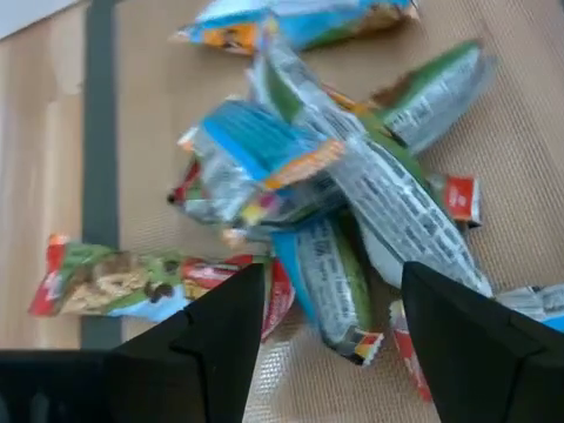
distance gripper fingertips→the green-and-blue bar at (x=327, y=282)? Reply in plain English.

Measured from the fingertips, the green-and-blue bar at (x=327, y=282) is 1.3 inches away.

